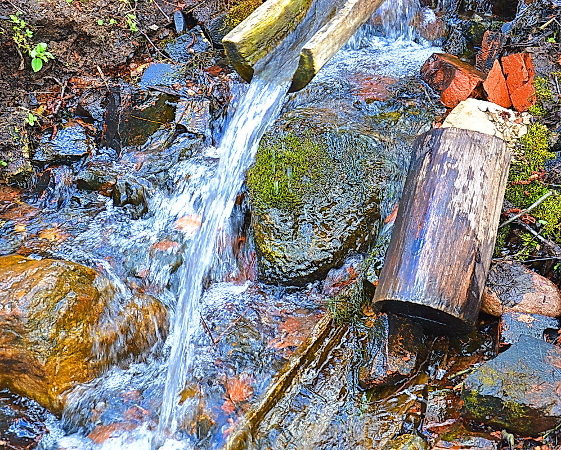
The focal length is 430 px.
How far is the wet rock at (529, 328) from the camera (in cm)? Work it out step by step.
Edge pixels: (499, 329), (559, 322)
True size ~ 37.0 cm
Apparent size = sqrt((559 - 499)**2 + (329 - 322)**2) = 60 px
Distance = focal length * true size / apparent size = 430 * 37.0 / 60 = 265.2 cm
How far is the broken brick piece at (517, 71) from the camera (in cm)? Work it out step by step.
Edge pixels: (505, 56), (511, 93)
True size ~ 34.6 cm
Apparent size = sqrt((511 - 505)**2 + (93 - 56)**2) = 37 px
Distance = focal length * true size / apparent size = 430 * 34.6 / 37 = 402.1 cm
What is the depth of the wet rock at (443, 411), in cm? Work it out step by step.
Edge pixels: (441, 389), (441, 426)
True size ~ 22.0 cm
Apparent size = 426 - 389 = 37 px
Distance = focal length * true size / apparent size = 430 * 22.0 / 37 = 255.7 cm
